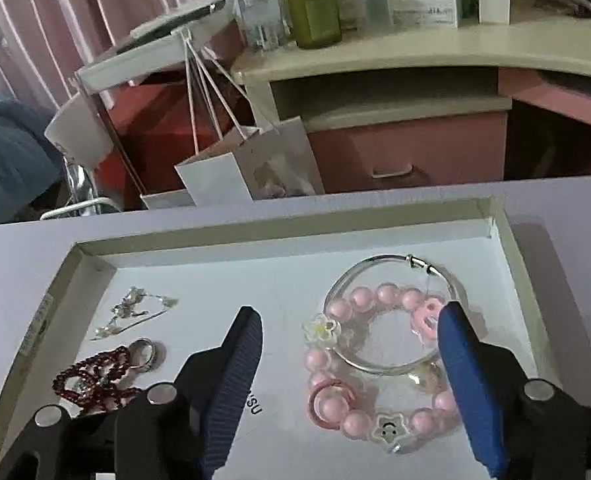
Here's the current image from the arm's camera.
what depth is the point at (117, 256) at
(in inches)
Around 11.2 in.
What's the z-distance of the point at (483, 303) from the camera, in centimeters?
Depth: 18.8 cm.
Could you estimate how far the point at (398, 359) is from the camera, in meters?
Roughly 0.184 m.
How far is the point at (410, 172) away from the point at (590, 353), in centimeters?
I'd say 51.0 cm.
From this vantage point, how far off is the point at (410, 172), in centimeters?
It's 63.2 cm away.
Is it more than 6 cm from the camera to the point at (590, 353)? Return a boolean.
true
